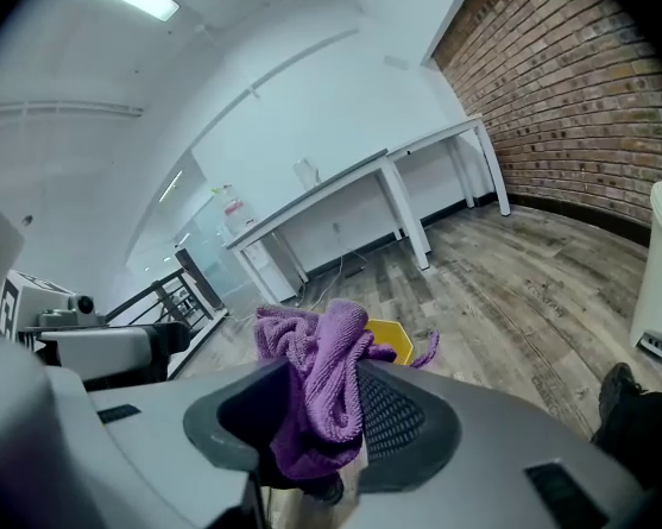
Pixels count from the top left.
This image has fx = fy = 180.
Where along the depth axis is the point at (447, 338), counting from the camera? Reply in plain English. -> It's 2 ft away.
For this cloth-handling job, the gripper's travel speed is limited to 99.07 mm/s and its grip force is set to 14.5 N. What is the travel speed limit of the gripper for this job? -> The travel speed limit is 99.07 mm/s.
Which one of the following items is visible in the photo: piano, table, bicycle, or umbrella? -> Table
Please determine how far apart the purple cloth seen at (334, 335) and the point at (466, 184) are. Reply in plain English. -> It's about 7 ft.
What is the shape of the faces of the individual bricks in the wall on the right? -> Rectangular
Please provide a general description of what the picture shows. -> A gripper holds a purple cloth in a room with white walls, a brick wall and a wood-look floor.
